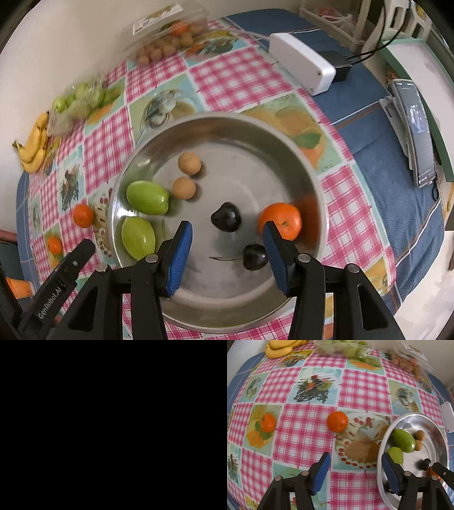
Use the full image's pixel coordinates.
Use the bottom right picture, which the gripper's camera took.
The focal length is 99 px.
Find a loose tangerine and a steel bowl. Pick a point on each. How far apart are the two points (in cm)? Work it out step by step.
Loose tangerine: pixel (338, 421), depth ≈ 15.3 cm
Steel bowl: pixel (431, 437), depth ≈ 21.0 cm
Gap across the image ≈ 23.8 cm
Depth gap = 21.0 - 15.3 = 5.7 cm
Distance = √(gap across the image² + depth gap²) = √(23.8² + 5.7²) = 24.5 cm
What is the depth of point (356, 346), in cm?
20.8
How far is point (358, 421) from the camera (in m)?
0.192
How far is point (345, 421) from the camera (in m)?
0.161
